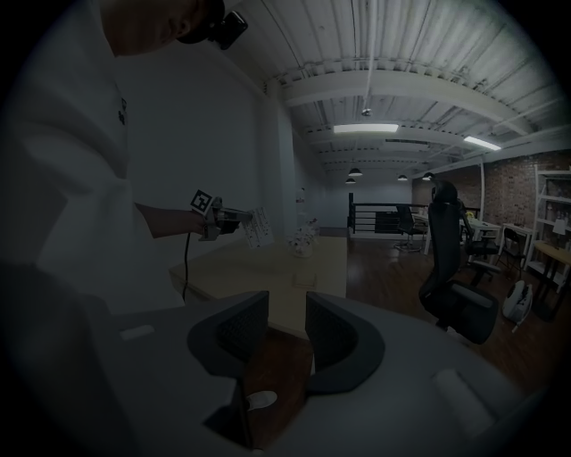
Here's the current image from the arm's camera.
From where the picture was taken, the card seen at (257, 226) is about 42.5 centimetres away.
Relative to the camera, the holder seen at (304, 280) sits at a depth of 53.7 centimetres.
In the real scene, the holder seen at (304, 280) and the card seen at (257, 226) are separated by 30.3 centimetres, point to point.
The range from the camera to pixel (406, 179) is 396.1 centimetres.
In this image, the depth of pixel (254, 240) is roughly 42.9 centimetres.
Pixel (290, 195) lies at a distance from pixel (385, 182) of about 459.1 centimetres.
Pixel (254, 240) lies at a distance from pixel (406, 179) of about 604.0 centimetres.
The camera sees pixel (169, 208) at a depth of 68.1 centimetres.
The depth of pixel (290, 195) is 182.8 centimetres.
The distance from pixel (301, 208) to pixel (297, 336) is 218.3 centimetres.
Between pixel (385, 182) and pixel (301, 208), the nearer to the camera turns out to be pixel (301, 208).
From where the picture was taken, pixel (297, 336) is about 33.7 centimetres away.
